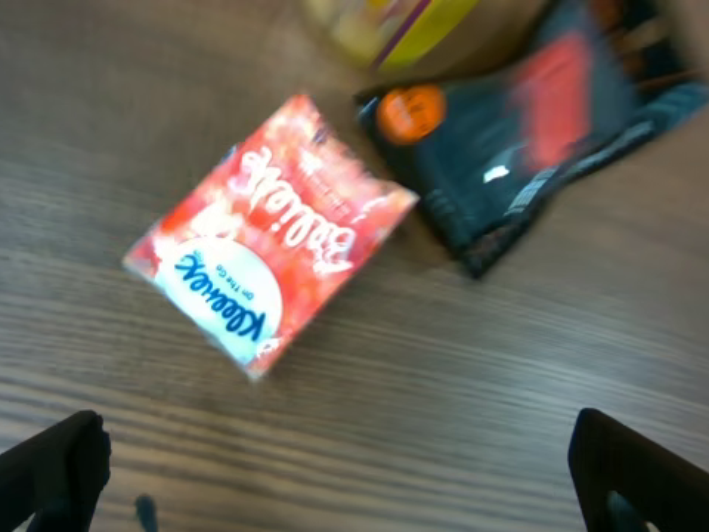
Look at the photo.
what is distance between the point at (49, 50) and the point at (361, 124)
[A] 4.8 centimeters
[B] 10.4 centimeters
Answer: B
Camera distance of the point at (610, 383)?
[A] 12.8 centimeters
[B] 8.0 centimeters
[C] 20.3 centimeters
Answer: C
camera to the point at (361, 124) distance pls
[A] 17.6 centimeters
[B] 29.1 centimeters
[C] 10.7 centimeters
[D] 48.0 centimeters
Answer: A
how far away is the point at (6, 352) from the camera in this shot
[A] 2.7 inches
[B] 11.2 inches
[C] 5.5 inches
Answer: C
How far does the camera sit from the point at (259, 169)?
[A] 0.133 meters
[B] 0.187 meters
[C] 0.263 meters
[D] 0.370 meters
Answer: A
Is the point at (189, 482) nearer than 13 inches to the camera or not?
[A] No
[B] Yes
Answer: B
